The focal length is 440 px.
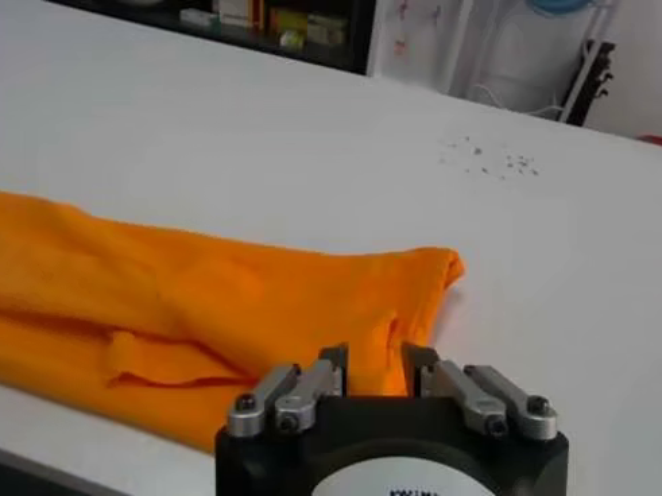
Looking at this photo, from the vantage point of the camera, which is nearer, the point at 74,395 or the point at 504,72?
the point at 74,395

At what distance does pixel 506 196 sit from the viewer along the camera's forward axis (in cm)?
45.5

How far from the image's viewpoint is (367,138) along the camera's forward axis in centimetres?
51.6

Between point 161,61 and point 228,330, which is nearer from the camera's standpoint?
point 228,330

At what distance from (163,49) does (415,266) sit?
0.54m

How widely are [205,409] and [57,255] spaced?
16.4 cm

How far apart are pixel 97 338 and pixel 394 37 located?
144.5 cm

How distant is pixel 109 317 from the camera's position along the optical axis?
28.6 centimetres

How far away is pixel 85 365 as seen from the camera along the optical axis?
0.881ft

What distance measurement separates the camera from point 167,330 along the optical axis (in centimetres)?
28.4

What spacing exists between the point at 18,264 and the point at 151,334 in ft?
0.37

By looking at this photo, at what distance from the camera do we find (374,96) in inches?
23.93

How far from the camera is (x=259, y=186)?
16.66 inches

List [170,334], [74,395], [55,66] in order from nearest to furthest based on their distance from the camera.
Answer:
[74,395] → [170,334] → [55,66]

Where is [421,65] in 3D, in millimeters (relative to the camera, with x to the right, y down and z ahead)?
(313, -630, 1506)

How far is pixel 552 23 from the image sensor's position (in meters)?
1.57

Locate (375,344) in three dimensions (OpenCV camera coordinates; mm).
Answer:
(28, 61, 278)

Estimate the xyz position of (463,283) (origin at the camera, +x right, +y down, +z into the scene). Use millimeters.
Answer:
(107, 29, 352)

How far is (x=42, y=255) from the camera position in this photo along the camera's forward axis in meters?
0.32

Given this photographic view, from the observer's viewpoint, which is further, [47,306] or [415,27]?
[415,27]

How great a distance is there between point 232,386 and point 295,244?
0.14 metres

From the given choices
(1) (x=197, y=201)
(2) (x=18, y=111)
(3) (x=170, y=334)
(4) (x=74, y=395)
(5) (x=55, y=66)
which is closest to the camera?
(4) (x=74, y=395)

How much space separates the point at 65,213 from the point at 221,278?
133 mm
